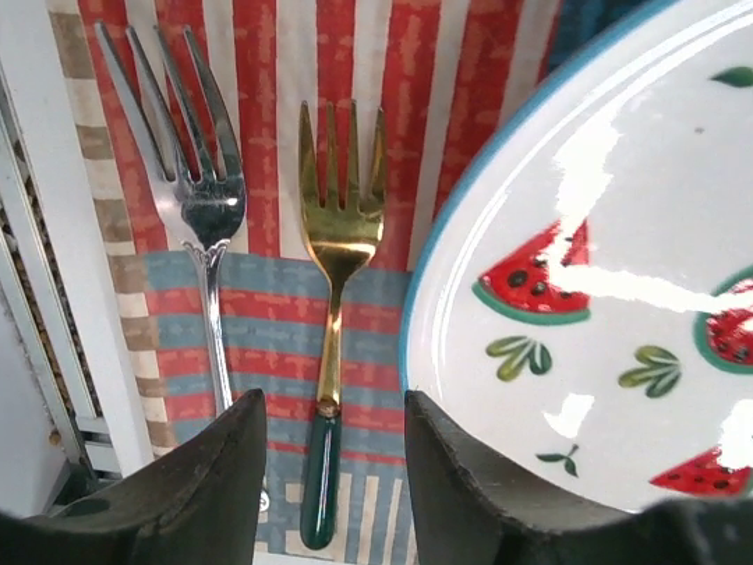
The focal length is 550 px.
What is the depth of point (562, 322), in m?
0.162
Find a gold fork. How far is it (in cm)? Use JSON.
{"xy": [342, 226], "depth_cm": 15.5}
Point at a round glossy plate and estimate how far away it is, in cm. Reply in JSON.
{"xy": [593, 327], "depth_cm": 16.2}
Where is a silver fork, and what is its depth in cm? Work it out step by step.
Pixel: (202, 209)
Endpoints: (160, 217), (244, 190)
Size in the image = sqrt((244 - 160)^2 + (217 - 190)^2) = 88 px
Physical size ≈ 2.6 cm
Distance = focal length * physical size / size in the image = 550 * 2.6 / 88 = 16.2 cm
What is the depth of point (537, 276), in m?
0.153
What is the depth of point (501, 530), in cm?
6.0
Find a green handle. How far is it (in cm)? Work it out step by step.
Pixel: (324, 459)
Endpoints: (304, 479), (338, 482)
Size in the image = sqrt((338 - 304)^2 + (482 - 479)^2) = 34 px
Physical size ≈ 1.4 cm
Distance = focal length * physical size / size in the image = 550 * 1.4 / 34 = 22.6 cm
